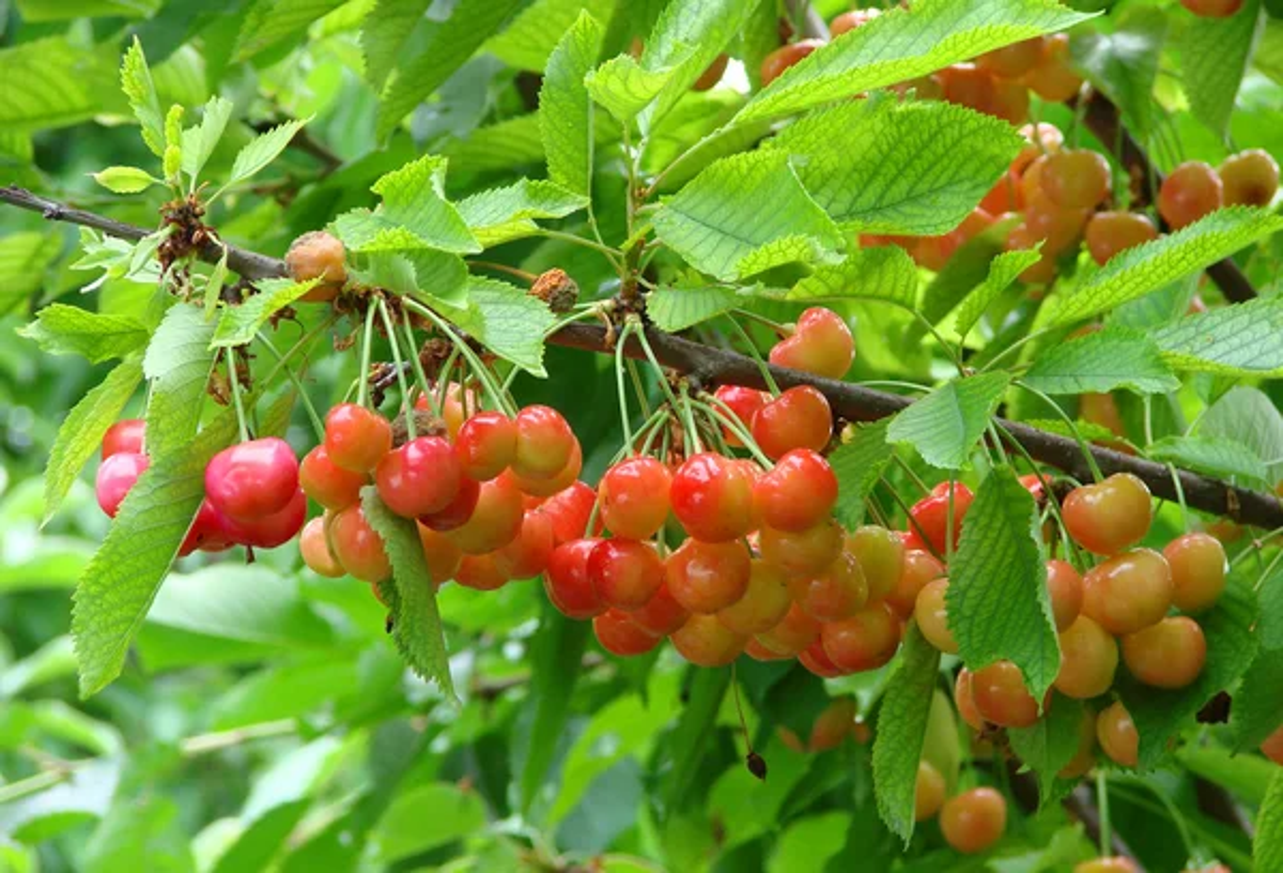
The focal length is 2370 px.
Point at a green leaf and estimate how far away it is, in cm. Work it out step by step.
Position in the image: (140, 553)
Edges: (82, 694), (219, 416)
Apparent size = √((219 - 82)² + (694 - 416)²) = 310 px
Actual size ≈ 6.9 cm
Distance = focal length · actual size / apparent size = 2370 · 6.9 / 310 = 52.8 cm
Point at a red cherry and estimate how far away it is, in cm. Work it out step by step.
Position in the image: (636, 497)
Edges: (623, 535), (646, 458)
Apparent size = √((646 - 623)² + (535 - 458)²) = 80 px
Actual size ≈ 1.9 cm
Distance = focal length · actual size / apparent size = 2370 · 1.9 / 80 = 56.3 cm
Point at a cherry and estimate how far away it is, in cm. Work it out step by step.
Position in the image: (1108, 514)
Edges: (1068, 529), (1149, 497)
Apparent size = √((1149 - 1068)² + (529 - 497)²) = 87 px
Actual size ≈ 2.1 cm
Distance = focal length · actual size / apparent size = 2370 · 2.1 / 87 = 57.2 cm
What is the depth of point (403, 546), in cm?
52.9
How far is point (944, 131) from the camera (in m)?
0.542
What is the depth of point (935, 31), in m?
0.502
